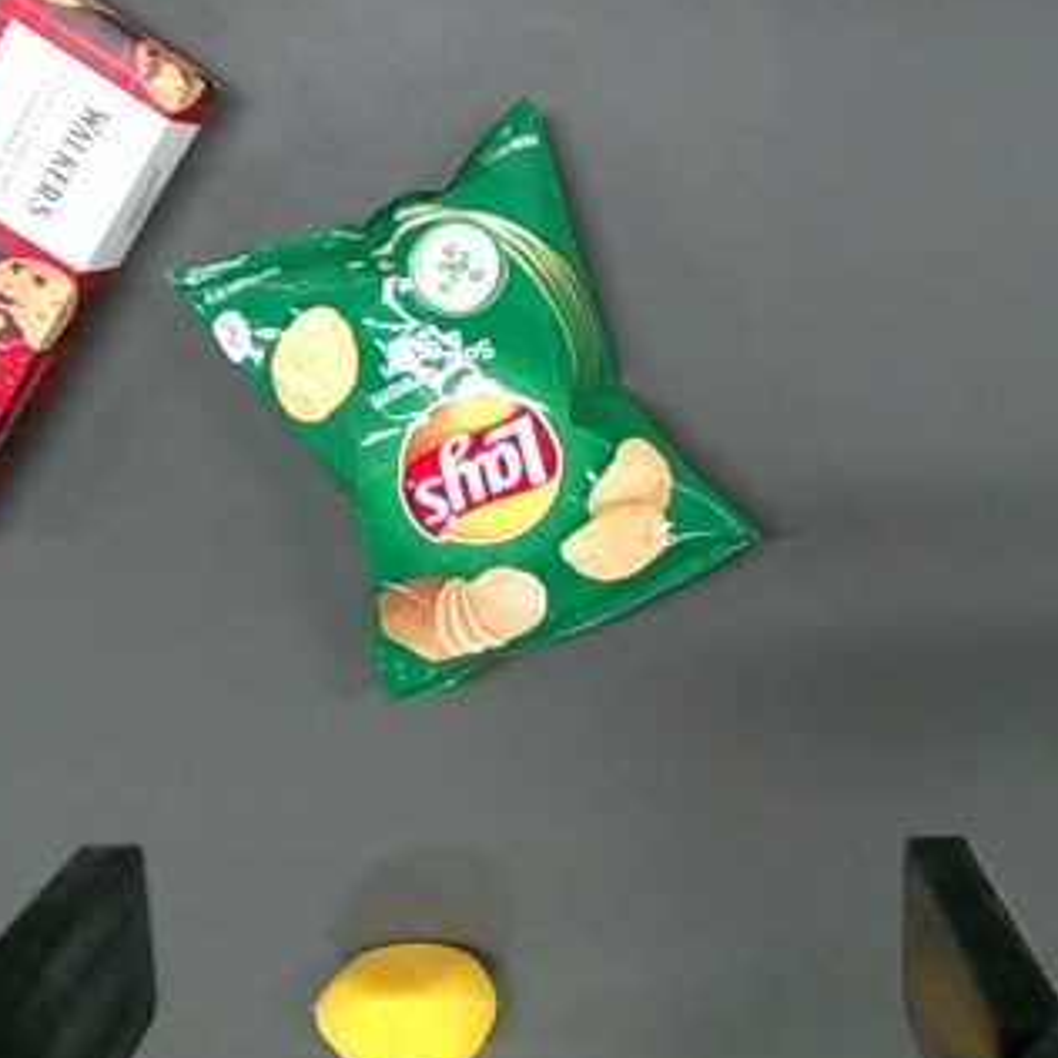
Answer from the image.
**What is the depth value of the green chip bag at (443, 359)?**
Close to 49.1 centimetres.

